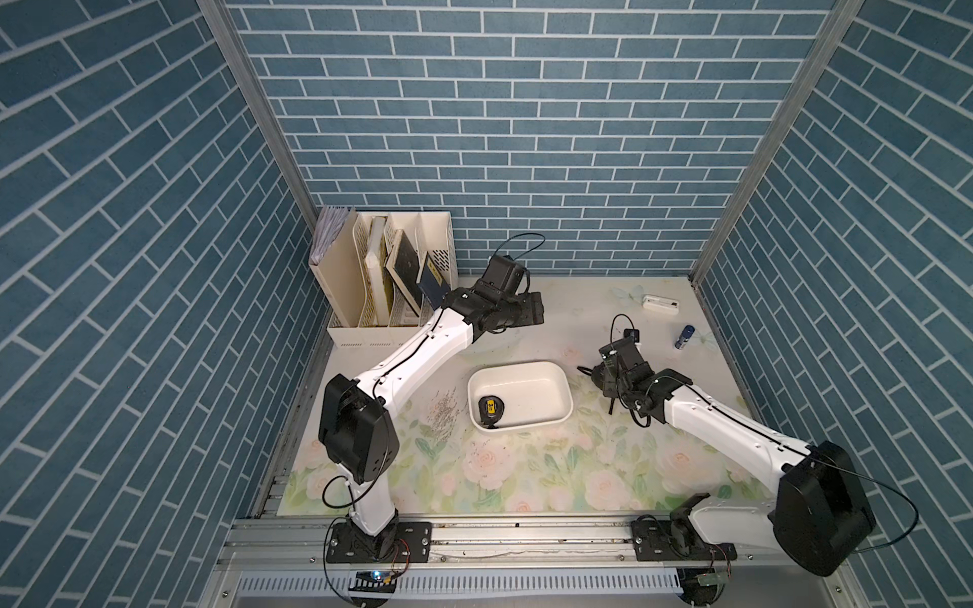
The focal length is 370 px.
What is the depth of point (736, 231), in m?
1.080
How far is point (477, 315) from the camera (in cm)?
57.3
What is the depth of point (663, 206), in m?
1.068
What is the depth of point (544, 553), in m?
0.743
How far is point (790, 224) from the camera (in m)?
0.867
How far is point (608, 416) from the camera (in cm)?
93.3
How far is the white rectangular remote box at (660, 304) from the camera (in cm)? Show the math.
Actual size ≈ 11.8 cm
Edge pixels: (641, 300), (680, 307)
Size in pixels = √((680 − 641)² + (307 − 300)²) = 40 px
Distance = focal length × actual size ÷ size in pixels = 370 × 11.8 ÷ 40 = 109.2 cm
